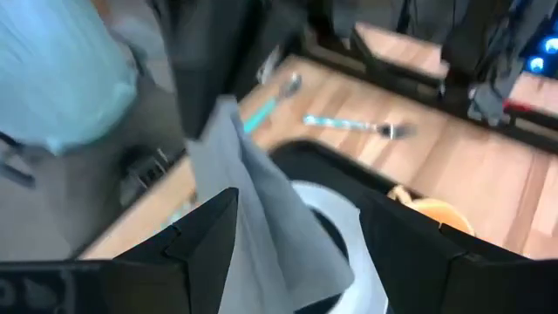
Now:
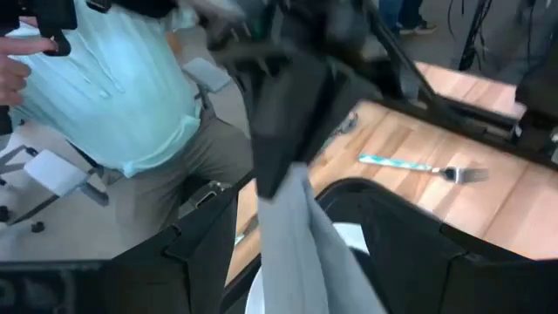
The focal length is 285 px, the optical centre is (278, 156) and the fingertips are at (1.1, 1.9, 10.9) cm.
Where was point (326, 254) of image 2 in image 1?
[264, 186]
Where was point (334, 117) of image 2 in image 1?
[263, 49]
